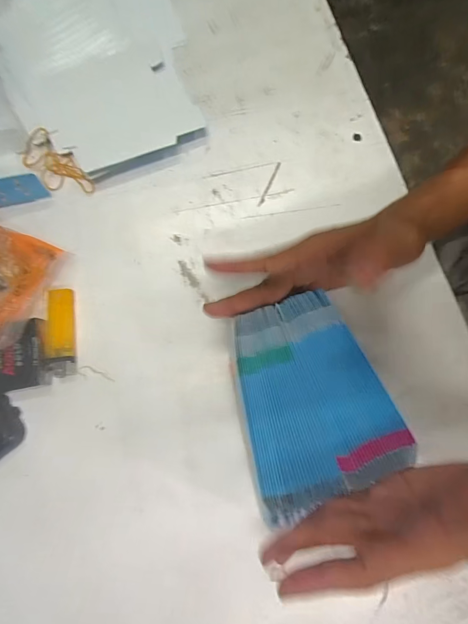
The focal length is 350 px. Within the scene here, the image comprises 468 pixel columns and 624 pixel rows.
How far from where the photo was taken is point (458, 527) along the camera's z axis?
18.4cm

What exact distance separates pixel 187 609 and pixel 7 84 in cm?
53.5

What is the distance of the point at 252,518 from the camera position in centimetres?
29.7

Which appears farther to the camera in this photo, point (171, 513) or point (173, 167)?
point (173, 167)

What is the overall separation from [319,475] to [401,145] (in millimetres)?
1091

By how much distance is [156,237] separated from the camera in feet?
1.139

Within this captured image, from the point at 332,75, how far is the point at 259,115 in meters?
0.094

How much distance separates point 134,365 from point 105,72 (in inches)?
12.11

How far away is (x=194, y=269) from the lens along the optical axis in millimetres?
340

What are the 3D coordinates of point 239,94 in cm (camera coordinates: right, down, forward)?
(0.6, -23.1, 36.8)

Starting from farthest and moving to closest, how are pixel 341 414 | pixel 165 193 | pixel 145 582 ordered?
pixel 165 193 > pixel 145 582 > pixel 341 414

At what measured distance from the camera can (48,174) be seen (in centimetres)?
35.7

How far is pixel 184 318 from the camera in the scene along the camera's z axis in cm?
33.1

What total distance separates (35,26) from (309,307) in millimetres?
422

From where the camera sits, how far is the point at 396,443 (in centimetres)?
25.2

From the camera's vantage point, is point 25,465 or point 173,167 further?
point 173,167

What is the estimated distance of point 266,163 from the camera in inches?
14.00

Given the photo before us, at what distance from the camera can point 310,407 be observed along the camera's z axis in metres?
0.261

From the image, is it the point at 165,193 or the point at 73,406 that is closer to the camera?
the point at 73,406

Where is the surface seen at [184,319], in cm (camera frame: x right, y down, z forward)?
(-4.6, 0.7, 33.1)

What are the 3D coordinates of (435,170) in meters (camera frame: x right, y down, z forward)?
(0.616, -0.432, 1.052)

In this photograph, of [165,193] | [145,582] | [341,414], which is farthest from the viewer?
[165,193]

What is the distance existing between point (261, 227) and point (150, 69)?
0.689 feet
